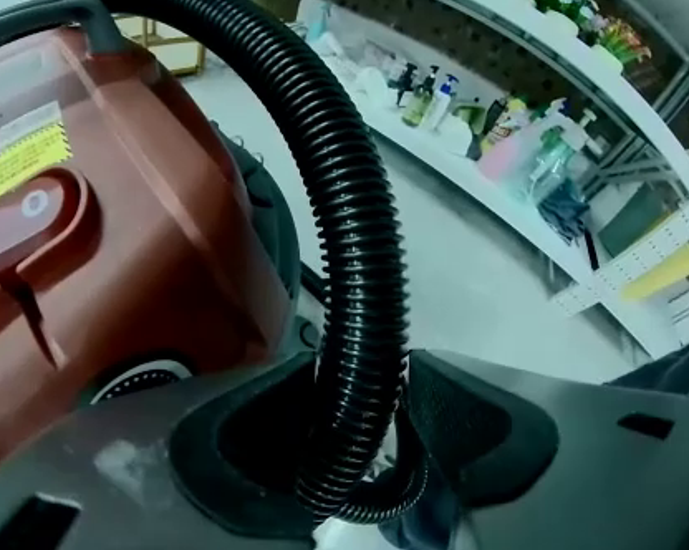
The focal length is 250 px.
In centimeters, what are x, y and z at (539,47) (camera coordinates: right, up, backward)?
(81.0, 91.1, -60.3)

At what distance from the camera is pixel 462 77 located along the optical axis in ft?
2.852

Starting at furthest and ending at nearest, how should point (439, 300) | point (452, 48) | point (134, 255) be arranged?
1. point (452, 48)
2. point (439, 300)
3. point (134, 255)

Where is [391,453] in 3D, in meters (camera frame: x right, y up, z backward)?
(0.081, -0.332, -0.426)

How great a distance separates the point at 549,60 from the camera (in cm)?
61.6

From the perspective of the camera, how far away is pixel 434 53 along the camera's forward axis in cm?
85.6

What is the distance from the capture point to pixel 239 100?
30.38 inches

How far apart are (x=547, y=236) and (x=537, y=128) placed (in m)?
0.320

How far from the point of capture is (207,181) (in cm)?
8.2

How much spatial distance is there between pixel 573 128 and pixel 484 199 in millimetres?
315

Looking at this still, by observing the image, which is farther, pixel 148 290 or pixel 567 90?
pixel 567 90

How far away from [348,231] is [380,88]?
0.812 metres

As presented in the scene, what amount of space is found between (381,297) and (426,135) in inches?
29.37

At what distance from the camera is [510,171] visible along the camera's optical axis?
602 millimetres

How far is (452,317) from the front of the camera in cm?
63.2

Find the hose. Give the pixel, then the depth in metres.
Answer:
(353,222), 0.076 metres

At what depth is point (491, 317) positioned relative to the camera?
667 millimetres

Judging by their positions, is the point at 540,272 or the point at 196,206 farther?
the point at 540,272

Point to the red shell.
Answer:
(40, 241)
